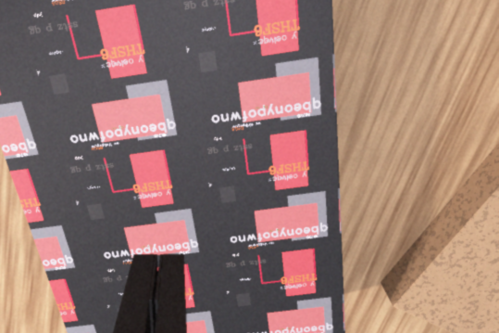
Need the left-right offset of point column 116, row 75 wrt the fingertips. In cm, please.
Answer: 2.5 centimetres to the left
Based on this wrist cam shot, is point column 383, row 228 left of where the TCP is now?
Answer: No
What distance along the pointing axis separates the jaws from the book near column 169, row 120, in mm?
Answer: 98 millimetres
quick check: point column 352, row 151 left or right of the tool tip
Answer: Right
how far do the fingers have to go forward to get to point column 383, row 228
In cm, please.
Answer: 13.2 centimetres
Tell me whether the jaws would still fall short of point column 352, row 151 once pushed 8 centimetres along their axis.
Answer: Yes
